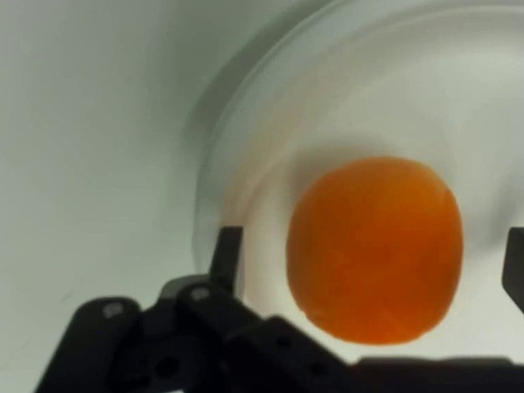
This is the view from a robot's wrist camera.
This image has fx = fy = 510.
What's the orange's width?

The width across the orange works out to 5.0 centimeters.

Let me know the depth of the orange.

The range from the camera to the orange is 13.6 centimeters.

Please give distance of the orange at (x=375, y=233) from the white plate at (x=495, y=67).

Measured in 3D, the distance from the orange at (x=375, y=233) to the white plate at (x=495, y=67) is 6.4 centimeters.

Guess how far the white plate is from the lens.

The camera is separated from the white plate by 15.2 centimeters.

